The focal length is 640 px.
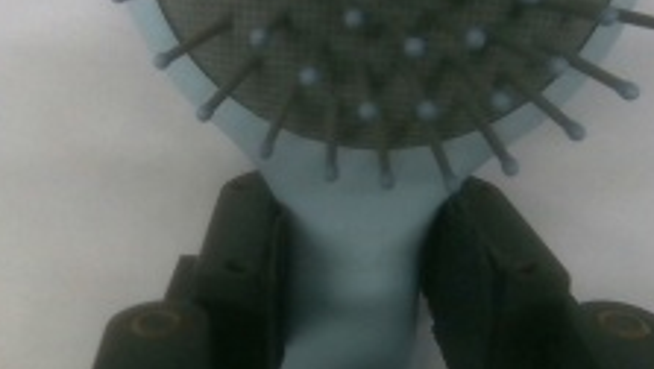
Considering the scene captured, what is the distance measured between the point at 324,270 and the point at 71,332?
63 millimetres

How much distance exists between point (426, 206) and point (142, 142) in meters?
0.055

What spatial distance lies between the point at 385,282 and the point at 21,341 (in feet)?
0.257

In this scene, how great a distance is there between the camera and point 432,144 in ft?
0.259

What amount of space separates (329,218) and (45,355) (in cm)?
7.4

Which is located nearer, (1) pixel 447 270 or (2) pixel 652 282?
(1) pixel 447 270

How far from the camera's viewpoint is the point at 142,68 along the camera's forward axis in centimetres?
11.1

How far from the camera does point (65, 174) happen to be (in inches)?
4.55

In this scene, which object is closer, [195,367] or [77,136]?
[195,367]

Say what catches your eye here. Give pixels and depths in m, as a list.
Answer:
- hairbrush [382,1]: 0.073 m

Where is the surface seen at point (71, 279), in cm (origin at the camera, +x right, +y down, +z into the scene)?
(-4.9, 1.8, 12.0)

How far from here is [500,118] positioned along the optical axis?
0.259 feet

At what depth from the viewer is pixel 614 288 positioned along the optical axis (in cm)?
12.2

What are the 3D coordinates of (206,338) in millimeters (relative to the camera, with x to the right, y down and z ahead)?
(-13, 16, 66)

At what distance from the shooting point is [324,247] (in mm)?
87

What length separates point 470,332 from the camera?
0.256 ft

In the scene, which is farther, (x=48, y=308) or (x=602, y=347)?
(x=48, y=308)

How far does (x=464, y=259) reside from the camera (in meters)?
0.081
